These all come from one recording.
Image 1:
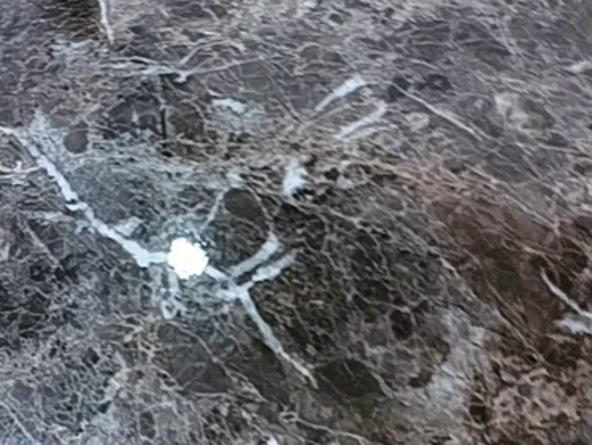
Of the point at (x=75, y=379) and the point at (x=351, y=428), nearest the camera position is the point at (x=351, y=428).
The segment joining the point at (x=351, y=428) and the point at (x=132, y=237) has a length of 119 millimeters.
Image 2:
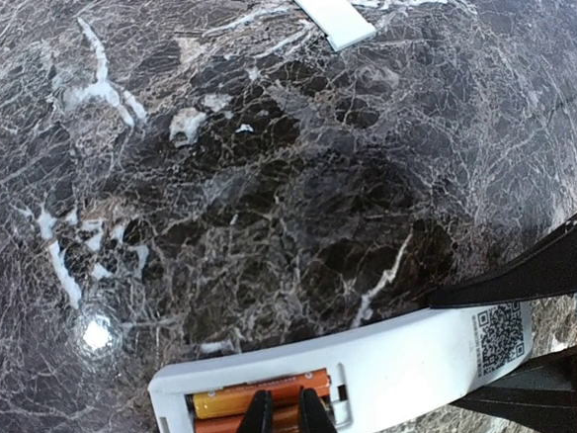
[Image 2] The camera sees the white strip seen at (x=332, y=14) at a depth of 140 millimeters.
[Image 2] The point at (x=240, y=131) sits 126 millimeters from the camera.
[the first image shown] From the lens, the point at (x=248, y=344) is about 198 millimeters away.
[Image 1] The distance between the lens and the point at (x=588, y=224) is 177 millimeters.
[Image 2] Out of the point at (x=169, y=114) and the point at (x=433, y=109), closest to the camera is the point at (x=169, y=114).
